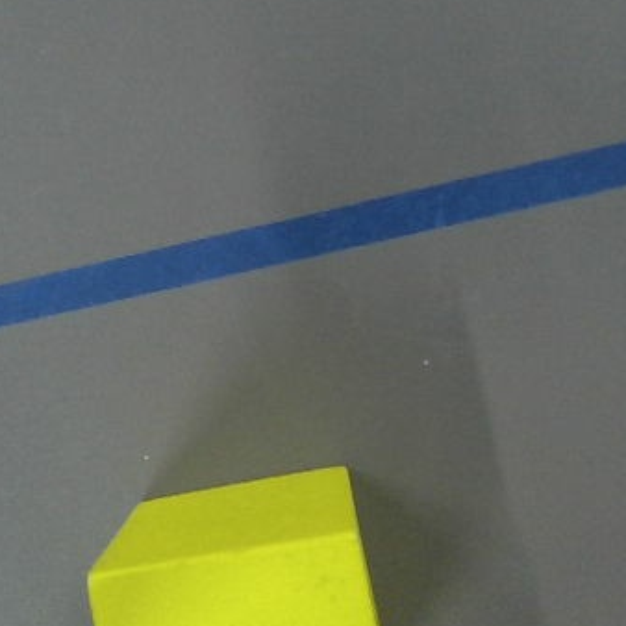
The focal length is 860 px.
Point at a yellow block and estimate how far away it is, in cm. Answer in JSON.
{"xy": [228, 582], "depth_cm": 15.5}
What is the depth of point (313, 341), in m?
0.204
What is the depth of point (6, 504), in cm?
21.0
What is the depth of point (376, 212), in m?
0.203
